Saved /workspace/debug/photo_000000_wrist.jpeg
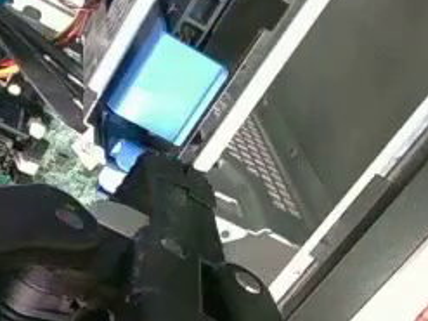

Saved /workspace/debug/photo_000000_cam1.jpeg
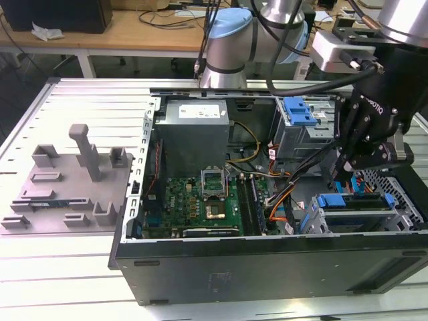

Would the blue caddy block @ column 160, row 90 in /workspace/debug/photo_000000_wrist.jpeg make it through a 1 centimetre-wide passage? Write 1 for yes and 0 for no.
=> 0
